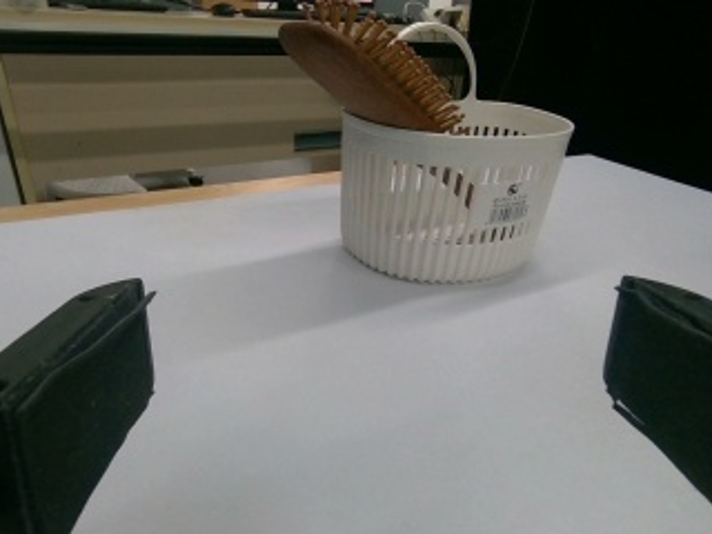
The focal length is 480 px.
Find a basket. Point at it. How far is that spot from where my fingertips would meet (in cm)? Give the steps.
Where the fingertips would meet: pixel (367, 298), depth ≈ 11.4 cm
Basket: pixel (443, 194), depth ≈ 29.1 cm
Ahead = object depth - fingertip depth = 29.1 - 11.4 = 17.7 cm
Right of the fingertips ≈ 6.1 cm
Down from the fingertips ≈ -5.1 cm
Distance = sqrt(ahead^2 + right^2 + down^2) = sqrt(17.7^2 + 6.1^2 + (-5.1)^2) = 19.4 cm
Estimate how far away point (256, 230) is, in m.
0.392
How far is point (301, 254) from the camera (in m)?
0.358
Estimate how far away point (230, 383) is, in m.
0.231
